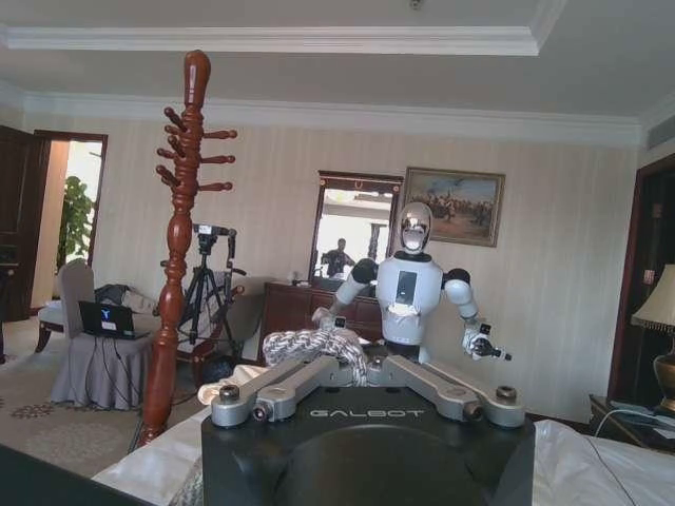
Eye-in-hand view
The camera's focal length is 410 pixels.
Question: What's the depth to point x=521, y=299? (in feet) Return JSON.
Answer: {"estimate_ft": 11.1}

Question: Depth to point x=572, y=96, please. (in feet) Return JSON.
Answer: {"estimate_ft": 9.8}

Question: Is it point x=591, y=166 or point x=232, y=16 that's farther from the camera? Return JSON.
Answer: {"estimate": "point x=591, y=166"}

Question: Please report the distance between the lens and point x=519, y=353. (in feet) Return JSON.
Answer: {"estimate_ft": 11.0}

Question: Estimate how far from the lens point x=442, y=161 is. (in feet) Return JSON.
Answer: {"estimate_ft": 11.6}

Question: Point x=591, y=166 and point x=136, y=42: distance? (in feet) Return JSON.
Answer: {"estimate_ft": 11.9}

